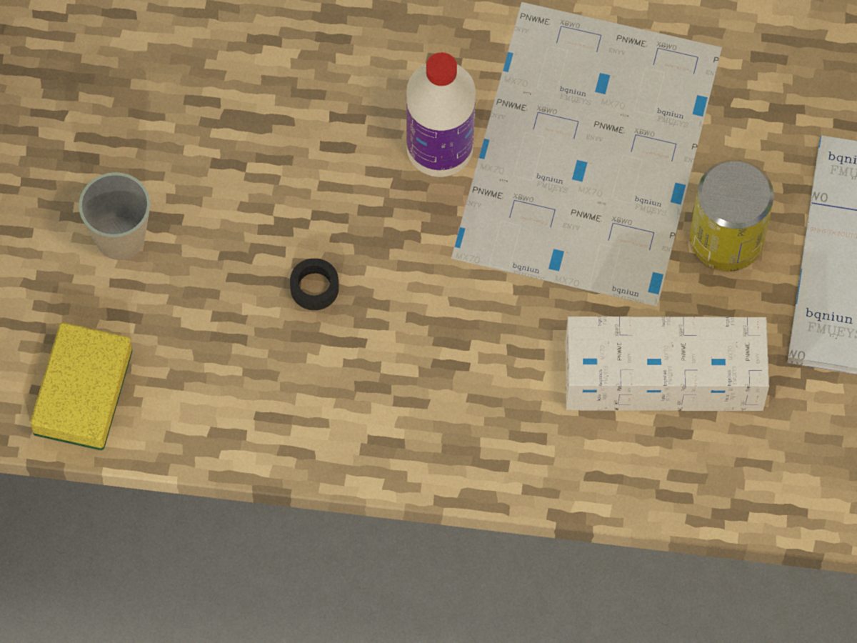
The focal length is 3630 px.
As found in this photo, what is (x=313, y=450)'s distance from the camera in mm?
3520

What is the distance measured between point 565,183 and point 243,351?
367 millimetres

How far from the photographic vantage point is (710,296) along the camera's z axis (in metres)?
3.587

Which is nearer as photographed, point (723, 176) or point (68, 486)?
point (723, 176)

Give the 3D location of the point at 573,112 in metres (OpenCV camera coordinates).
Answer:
(0.147, -0.211, 3.666)

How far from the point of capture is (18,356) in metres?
3.557

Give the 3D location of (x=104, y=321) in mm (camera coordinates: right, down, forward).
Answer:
(-319, 0, 3572)

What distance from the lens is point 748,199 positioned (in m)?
3.508

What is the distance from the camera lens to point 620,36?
3.701 meters

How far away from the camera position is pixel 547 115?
3.665 metres

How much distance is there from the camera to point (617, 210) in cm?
362.3

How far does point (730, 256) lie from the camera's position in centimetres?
356.1

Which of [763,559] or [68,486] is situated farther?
[68,486]

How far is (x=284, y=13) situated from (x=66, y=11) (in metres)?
0.223

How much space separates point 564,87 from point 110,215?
478 mm

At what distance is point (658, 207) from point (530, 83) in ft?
0.615
